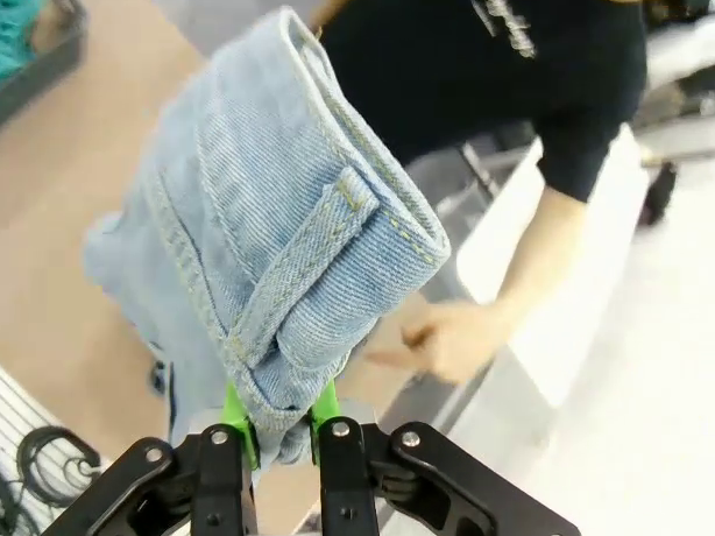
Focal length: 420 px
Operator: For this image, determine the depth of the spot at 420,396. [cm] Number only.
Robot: 193.1
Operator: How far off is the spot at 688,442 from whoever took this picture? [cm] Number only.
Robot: 104.4
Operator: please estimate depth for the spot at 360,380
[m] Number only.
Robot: 0.770
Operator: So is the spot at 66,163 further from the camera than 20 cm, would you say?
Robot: Yes.
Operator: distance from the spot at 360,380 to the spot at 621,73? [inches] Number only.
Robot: 26.2
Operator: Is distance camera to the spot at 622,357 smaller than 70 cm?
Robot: No.
